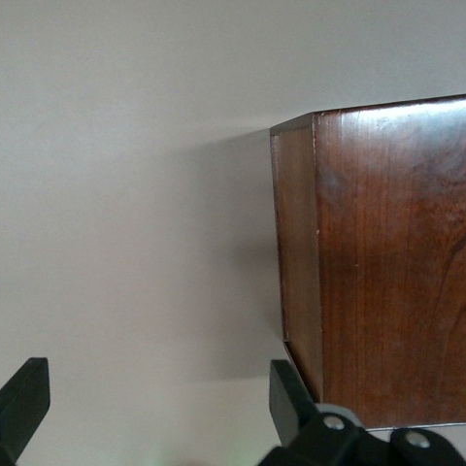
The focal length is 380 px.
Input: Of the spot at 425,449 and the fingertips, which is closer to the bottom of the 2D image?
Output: the spot at 425,449
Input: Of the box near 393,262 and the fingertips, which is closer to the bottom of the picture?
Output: the fingertips
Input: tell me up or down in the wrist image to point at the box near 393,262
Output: up
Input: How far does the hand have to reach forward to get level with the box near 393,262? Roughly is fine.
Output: 21 centimetres
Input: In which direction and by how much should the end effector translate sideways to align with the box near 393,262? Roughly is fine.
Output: 22 centimetres to the right
